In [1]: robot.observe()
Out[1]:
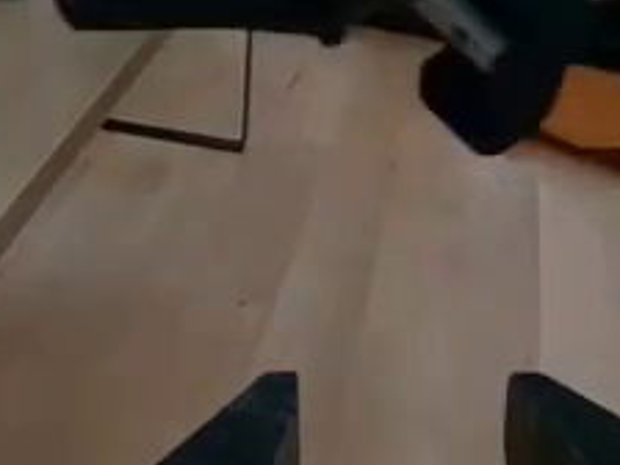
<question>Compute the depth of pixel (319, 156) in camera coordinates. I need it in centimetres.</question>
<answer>56.2</answer>
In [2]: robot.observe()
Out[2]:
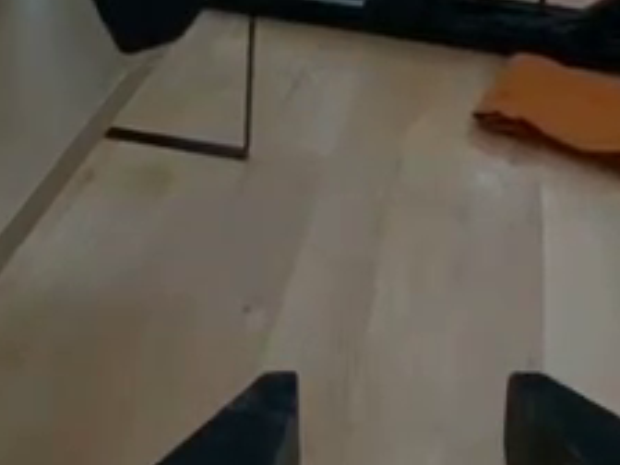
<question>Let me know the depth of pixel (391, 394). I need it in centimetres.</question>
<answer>40.4</answer>
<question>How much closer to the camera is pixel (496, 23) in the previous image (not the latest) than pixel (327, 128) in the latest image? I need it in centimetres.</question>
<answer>38.2</answer>
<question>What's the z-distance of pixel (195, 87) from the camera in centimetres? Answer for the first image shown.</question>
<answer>61.9</answer>
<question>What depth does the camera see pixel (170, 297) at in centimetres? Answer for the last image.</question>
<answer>44.7</answer>
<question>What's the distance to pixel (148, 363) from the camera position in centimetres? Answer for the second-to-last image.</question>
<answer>40.3</answer>
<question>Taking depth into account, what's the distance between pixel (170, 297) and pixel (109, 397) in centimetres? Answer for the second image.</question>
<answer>7.2</answer>
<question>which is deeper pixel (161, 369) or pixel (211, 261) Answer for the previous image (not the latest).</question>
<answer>pixel (211, 261)</answer>
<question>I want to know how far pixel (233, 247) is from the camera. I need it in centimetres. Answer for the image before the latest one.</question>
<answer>47.7</answer>
